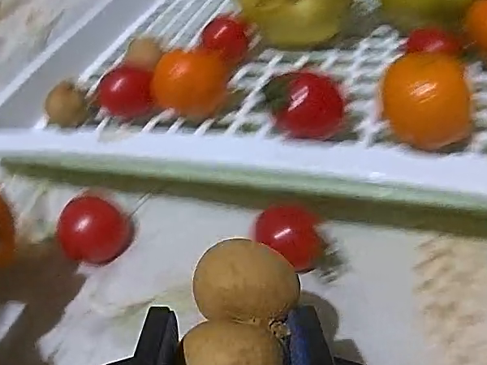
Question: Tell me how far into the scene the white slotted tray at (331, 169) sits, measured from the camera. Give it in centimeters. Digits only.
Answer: 16.1

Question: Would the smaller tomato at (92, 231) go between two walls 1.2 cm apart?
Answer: No.

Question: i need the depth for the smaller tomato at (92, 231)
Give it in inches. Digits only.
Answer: 7.7

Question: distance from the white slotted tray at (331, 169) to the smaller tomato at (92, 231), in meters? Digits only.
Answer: 0.098

